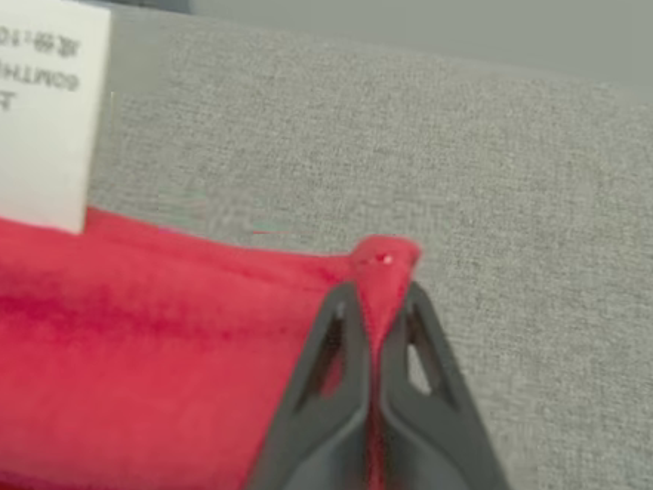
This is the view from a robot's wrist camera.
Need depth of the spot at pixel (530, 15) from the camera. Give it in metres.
Approx. 0.582 m.
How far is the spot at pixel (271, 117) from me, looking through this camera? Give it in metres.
Approx. 0.270 m.
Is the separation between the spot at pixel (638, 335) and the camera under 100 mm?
Nope.
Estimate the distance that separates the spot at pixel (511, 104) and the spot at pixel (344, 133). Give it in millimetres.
Approx. 79 mm.
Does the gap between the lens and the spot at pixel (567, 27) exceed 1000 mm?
Nope.
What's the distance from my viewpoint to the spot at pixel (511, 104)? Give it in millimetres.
Approx. 299 mm.
